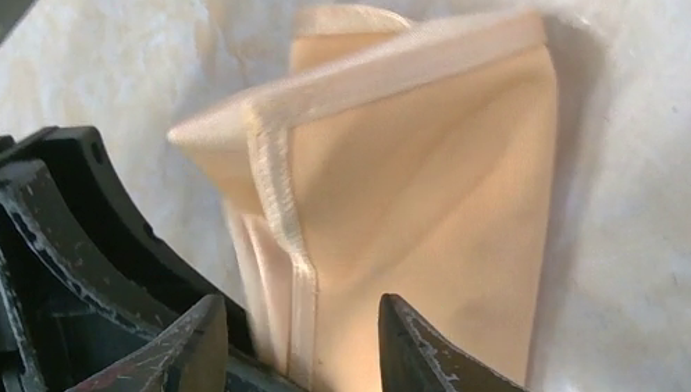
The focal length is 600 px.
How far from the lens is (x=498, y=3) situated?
0.169 metres

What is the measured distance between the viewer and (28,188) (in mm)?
144

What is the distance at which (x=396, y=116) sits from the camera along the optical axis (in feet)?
0.472

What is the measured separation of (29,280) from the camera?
0.483ft

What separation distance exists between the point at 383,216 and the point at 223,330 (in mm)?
56

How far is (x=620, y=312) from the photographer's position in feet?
0.486

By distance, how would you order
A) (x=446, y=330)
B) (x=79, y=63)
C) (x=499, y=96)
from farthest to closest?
(x=79, y=63) > (x=446, y=330) > (x=499, y=96)

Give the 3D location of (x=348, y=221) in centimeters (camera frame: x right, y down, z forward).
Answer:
(0.1, 0.7, 16.2)

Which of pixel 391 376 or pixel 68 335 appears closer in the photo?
pixel 391 376

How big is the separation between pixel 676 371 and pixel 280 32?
0.166 metres

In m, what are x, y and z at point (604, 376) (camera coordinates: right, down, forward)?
(0.065, 0.045, 0.151)

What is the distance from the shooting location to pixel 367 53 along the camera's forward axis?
5.66 inches

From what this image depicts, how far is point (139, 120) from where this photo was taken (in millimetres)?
293

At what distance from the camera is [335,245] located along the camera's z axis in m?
0.167

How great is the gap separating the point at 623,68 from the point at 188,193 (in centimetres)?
18.4

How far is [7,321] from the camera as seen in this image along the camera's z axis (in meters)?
0.151

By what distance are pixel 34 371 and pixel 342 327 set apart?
0.088 metres

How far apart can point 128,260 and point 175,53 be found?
0.117 meters

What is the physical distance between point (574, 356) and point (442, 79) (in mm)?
79

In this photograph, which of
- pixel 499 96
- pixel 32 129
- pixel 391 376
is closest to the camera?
pixel 391 376

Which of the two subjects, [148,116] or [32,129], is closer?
[148,116]

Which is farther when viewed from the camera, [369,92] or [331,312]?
[331,312]

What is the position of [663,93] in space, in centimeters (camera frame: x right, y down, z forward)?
(7.3, -2.3, 14.2)
